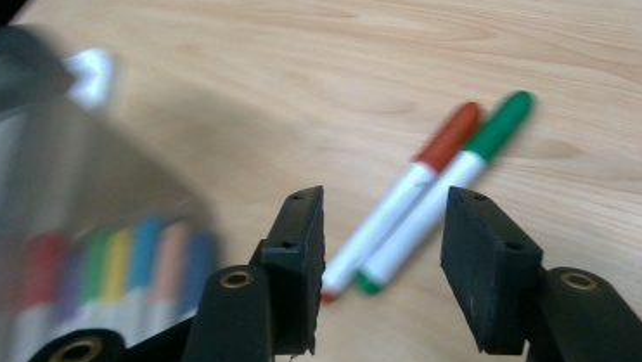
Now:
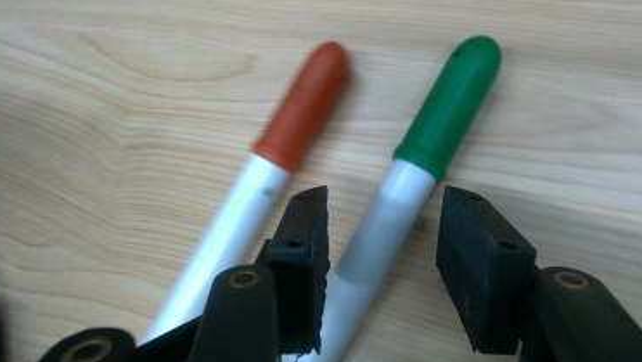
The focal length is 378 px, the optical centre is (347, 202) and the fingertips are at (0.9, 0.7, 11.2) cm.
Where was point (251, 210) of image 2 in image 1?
[406, 198]
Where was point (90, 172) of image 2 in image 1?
[288, 160]
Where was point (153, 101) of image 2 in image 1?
[337, 121]
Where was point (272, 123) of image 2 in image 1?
[430, 145]
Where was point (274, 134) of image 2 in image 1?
[434, 152]
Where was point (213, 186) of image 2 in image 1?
[379, 181]
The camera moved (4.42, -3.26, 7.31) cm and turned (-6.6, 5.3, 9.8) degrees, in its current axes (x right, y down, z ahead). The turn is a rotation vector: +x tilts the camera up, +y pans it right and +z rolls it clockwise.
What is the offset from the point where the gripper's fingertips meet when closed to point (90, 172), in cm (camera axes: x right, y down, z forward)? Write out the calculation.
In image 1: (288, 160)
Lens distortion: small
Corrected for the turn = (288, 160) rotated by (6.6, -5.3, -9.8) degrees = (240, 128)
Disparity in x = 240 − 90 = 150 px
Pixels from centre = 240 − 347 = -107 px
Depth = (focal length × move right − pixels from centre × move ahead) ÷ disparity = (378 × 4.42 − (-107) × 7.31) ÷ 150 = (1670.76 − (-782.17)) ÷ 150 = 2452.93 ÷ 150 = 16.4 cm
Right of the camera = (x − centre x) × depth ÷ focal length = (90 − 347) × 16.4 ÷ 378 = -11.2 cm
Down from the camera = (y − centre y) × depth ÷ focal length = (172 − 202) × 16.4 ÷ 378 = -1.3 cm
Offset = (right, down, depth) − fingertips = (-11.2, -1.3, 16.4) − (0.9, 0.7, 11.2) = (-12.1, -2.0, 5.2) cm
Between the fingers? no
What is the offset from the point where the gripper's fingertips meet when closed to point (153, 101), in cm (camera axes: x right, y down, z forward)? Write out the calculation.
In image 1: (337, 121)
Lens distortion: small
Corrected for the turn = (337, 121) rotated by (6.6, -5.3, -9.8) degrees = (283, 79)
Disparity in x = 283 − 153 = 130 px
Pixels from centre = 283 − 347 = -64 px
Depth = (focal length × move right − pixels from centre × move ahead) ÷ disparity = (378 × 4.42 − (-64) × 7.31) ÷ 130 = (1670.76 − (-467.84)) ÷ 130 = 2138.6 ÷ 130 = 16.5 cm
Right of the camera = (x − centre x) × depth ÷ focal length = (153 − 347) × 16.5 ÷ 378 = -8.5 cm
Down from the camera = (y − centre y) × depth ÷ focal length = (101 − 202) × 16.5 ÷ 378 = -4.4 cm
Offset = (right, down, depth) − fingertips = (-8.5, -4.4, 16.5) − (0.9, 0.7, 11.2) = (-9.4, -5.1, 5.3) cm
Between the fingers? no
